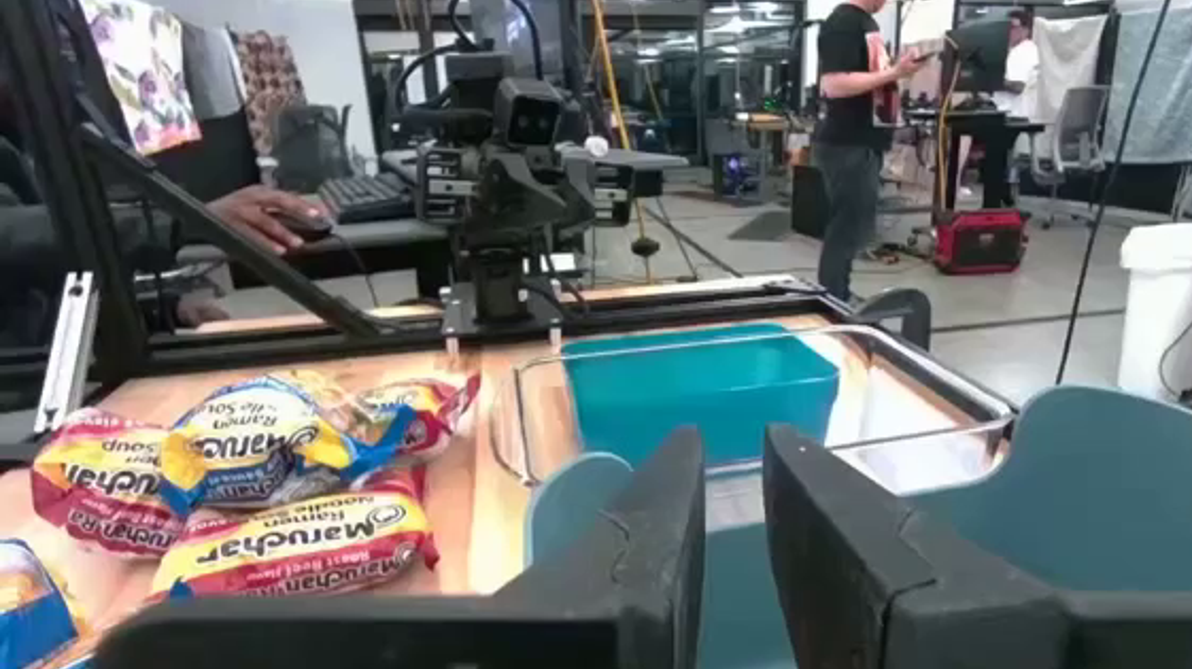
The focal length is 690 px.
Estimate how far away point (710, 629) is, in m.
0.288
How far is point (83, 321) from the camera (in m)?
0.631
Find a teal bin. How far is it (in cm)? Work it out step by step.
Location: (663, 381)
Endpoints: (576, 410), (838, 384)
Span in pixels = sqrt((838 - 576)^2 + (410 - 384)^2) = 263 px
Physical span: about 18.4 cm
Depth = focal length * physical span / span in pixels = 690 * 18.4 / 263 = 48.3 cm
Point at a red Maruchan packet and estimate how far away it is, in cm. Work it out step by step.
Location: (96, 466)
Endpoints: (93, 544), (128, 422)
Span in pixels = sqrt((128 - 93)^2 + (544 - 422)^2) = 127 px
Physical span: about 6.9 cm
Depth = focal length * physical span / span in pixels = 690 * 6.9 / 127 = 37.5 cm
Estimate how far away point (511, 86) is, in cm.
55.3
